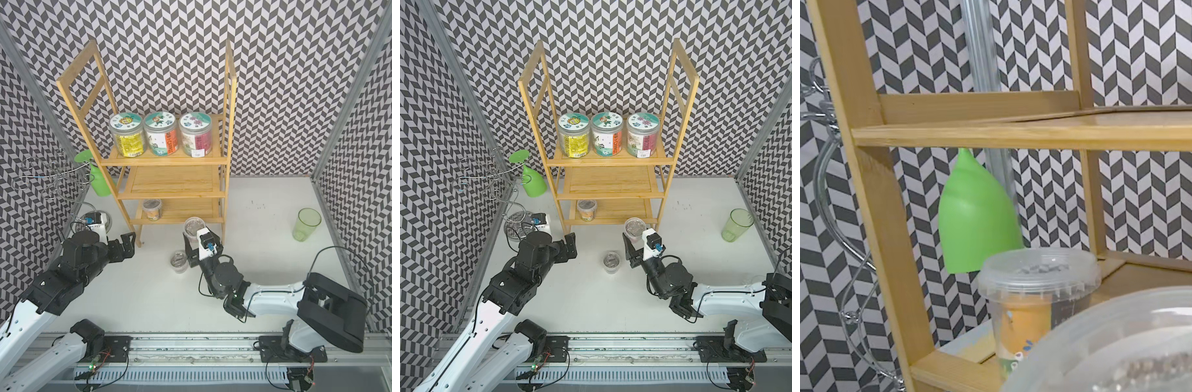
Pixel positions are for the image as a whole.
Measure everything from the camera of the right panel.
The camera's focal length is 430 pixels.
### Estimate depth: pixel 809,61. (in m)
About 0.674 meters.

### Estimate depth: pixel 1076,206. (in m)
About 0.709 meters.

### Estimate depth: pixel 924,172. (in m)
About 0.777 meters.

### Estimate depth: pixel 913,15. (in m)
About 0.712 meters.

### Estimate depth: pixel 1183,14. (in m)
About 0.529 meters.

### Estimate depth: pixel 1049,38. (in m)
About 0.674 meters.

